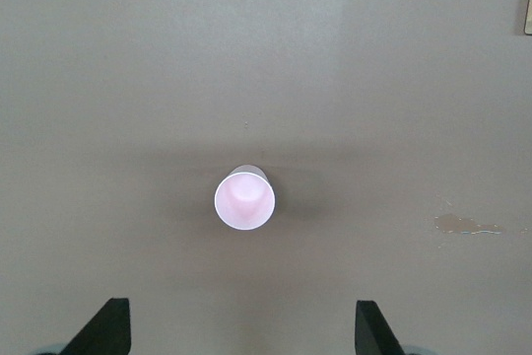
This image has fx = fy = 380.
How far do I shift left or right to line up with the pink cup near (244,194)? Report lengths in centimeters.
2.6 centimeters to the left
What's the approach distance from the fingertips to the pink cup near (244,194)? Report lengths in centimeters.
approx. 39.8 centimeters
